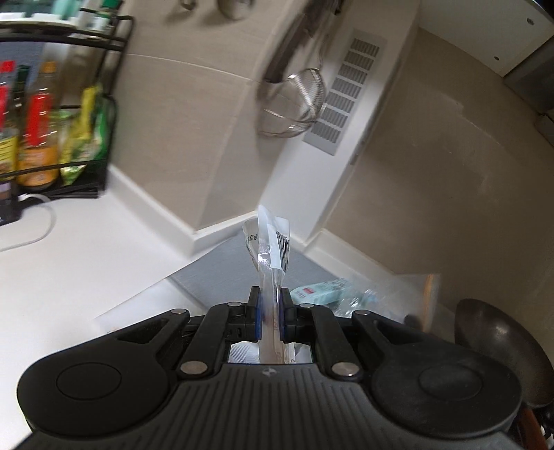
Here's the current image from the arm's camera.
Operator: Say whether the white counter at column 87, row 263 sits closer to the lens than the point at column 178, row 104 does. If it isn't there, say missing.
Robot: Yes
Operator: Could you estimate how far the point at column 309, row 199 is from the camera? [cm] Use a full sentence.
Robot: The camera sees the point at column 309, row 199 at a depth of 58.3 centimeters.
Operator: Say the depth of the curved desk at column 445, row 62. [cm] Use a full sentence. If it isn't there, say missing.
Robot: missing
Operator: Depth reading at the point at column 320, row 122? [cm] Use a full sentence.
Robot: The range from the camera to the point at column 320, row 122 is 52.6 centimeters.
